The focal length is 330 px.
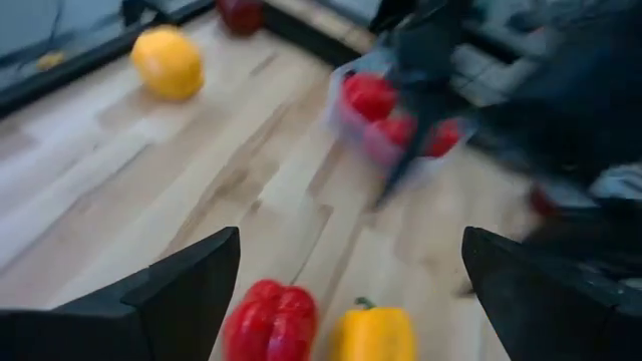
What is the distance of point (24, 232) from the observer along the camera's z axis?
0.967 ft

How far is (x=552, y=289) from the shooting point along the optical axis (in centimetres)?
6.9

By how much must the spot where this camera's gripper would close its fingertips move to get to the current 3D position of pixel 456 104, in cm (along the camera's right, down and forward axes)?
(7.2, -6.8, 9.1)

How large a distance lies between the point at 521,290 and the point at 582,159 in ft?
0.42

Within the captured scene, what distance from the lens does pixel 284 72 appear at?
55.0 centimetres

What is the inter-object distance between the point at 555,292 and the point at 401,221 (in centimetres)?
37.9

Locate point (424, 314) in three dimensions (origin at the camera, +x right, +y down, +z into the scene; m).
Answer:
(0.117, 0.151, 0.374)

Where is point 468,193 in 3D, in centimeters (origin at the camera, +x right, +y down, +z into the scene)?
(23.2, 1.5, 51.9)

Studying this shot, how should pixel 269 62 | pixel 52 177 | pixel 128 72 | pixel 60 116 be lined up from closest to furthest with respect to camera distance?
pixel 52 177
pixel 60 116
pixel 128 72
pixel 269 62

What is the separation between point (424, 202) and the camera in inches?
18.80

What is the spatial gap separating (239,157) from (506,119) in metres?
0.32

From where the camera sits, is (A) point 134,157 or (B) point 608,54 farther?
(A) point 134,157

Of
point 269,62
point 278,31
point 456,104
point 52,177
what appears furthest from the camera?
point 278,31

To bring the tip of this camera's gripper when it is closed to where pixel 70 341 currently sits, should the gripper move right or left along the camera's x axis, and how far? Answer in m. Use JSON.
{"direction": "left", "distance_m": 0.045}

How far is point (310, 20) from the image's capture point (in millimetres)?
652

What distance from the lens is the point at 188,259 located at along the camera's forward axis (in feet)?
0.26

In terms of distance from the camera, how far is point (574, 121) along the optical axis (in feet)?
0.52

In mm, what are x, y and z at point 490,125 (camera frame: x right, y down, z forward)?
(96, -33, 187)

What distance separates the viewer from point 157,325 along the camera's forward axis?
0.205ft

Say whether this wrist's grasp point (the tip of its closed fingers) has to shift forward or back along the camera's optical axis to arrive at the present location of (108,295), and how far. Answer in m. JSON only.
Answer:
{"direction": "back", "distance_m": 0.047}

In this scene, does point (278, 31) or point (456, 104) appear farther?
point (278, 31)

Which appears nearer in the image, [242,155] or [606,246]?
[606,246]

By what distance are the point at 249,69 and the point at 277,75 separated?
0.05 m

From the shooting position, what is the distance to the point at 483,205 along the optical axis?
0.51 meters

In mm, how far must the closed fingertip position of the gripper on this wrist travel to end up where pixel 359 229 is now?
308

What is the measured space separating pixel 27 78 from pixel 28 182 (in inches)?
5.38

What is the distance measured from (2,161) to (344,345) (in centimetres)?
38.0
